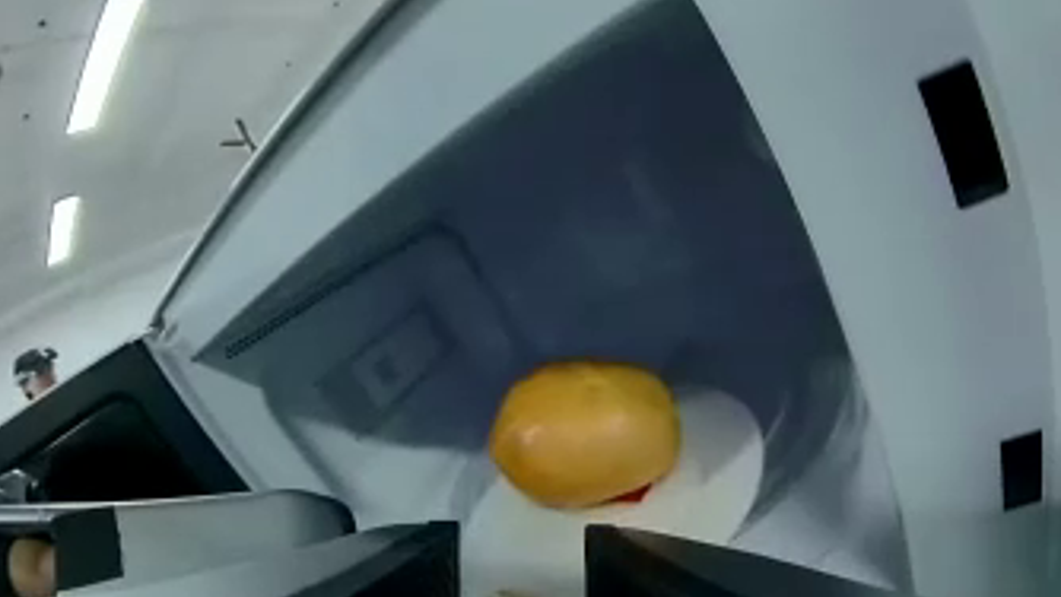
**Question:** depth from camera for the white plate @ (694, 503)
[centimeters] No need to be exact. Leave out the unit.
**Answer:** 18

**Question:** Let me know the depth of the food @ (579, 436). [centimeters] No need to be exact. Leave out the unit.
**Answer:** 18

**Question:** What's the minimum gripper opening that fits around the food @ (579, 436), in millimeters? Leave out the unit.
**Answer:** 78

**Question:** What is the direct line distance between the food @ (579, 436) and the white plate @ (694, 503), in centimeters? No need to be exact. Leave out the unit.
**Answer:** 6

